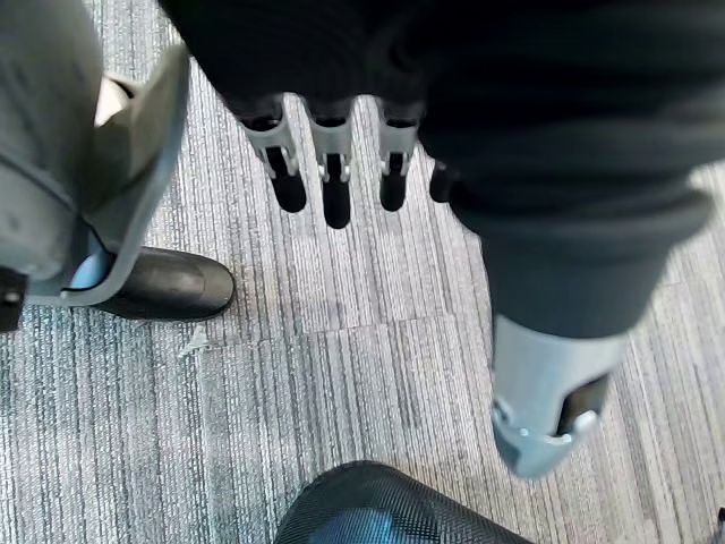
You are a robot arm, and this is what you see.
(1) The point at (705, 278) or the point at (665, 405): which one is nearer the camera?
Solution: point at (665, 405)
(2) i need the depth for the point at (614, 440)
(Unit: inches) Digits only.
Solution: 18.3
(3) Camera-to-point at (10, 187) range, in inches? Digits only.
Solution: 3.7
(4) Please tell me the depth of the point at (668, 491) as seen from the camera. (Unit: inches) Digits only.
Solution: 18.8
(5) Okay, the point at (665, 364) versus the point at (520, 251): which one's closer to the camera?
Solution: point at (520, 251)
